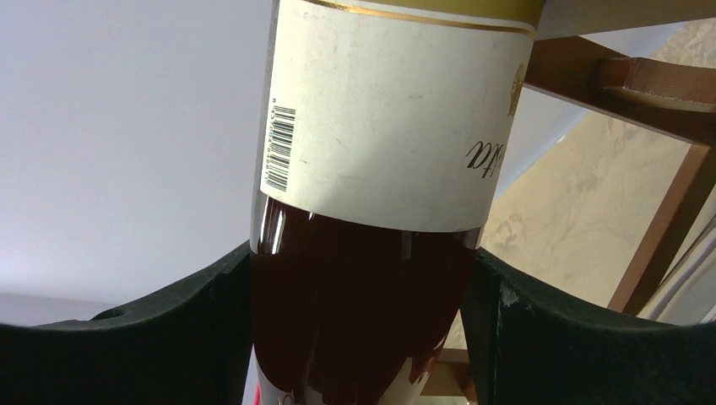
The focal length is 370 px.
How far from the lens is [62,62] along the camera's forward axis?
1.056ft

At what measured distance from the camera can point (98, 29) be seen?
0.299 m

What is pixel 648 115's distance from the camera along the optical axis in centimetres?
21.6

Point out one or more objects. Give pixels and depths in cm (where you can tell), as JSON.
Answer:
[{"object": "dark glass", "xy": [363, 321]}, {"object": "rack rail", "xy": [642, 89], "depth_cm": 18.7}]

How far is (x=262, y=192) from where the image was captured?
0.100 meters

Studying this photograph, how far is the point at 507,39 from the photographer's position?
83 mm

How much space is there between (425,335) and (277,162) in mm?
64

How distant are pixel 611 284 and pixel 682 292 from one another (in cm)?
11.0

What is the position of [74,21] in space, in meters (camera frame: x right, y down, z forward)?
(-0.235, -0.152, 0.293)

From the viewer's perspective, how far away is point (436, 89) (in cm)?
8.2

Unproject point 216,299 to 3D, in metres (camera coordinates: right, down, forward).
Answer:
(-0.038, 0.024, 0.094)

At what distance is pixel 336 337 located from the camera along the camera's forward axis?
10.1 cm

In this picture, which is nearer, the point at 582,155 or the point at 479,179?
the point at 479,179

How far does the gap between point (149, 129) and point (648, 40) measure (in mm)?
488

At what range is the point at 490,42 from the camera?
8.2 centimetres

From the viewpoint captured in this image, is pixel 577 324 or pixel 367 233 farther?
pixel 367 233

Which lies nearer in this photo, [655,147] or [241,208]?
[655,147]

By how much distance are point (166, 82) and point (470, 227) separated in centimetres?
34.5
